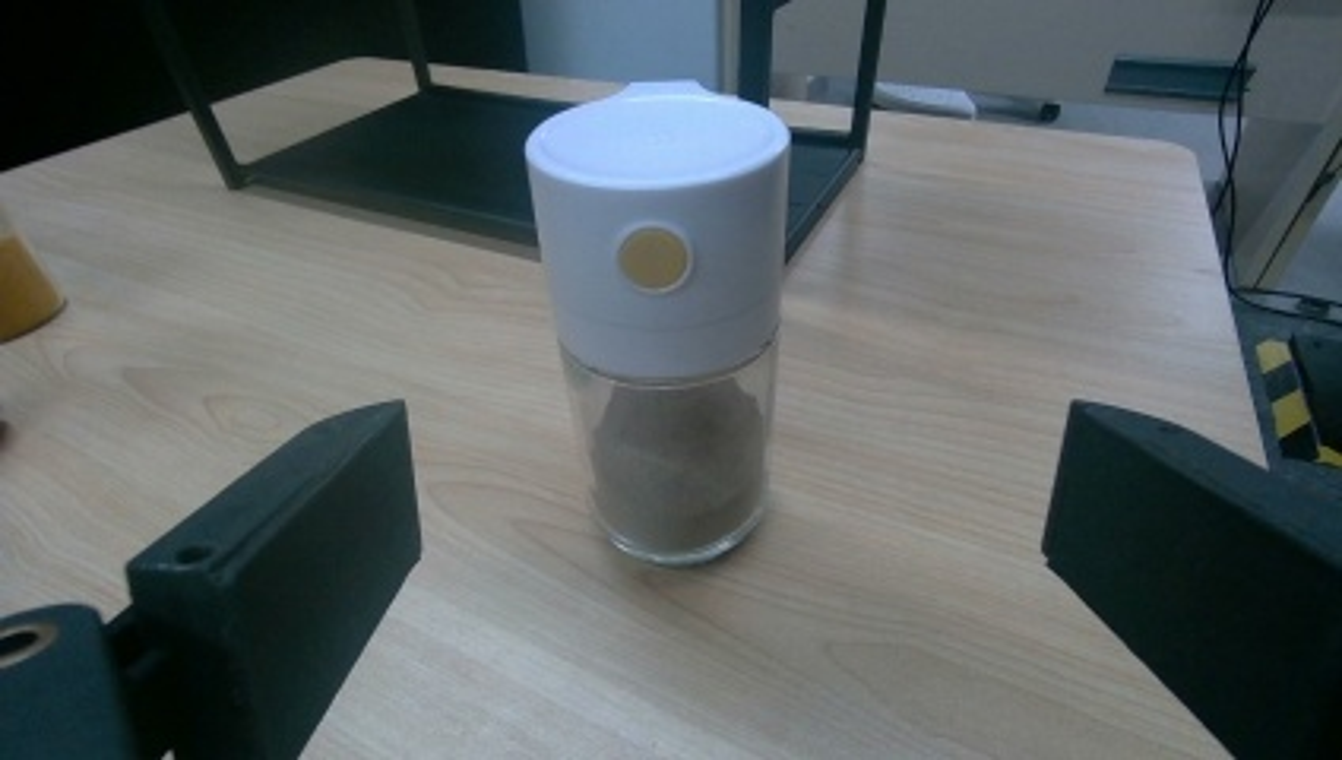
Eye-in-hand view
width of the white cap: 5.9 cm.
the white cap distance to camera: 15.3 cm.
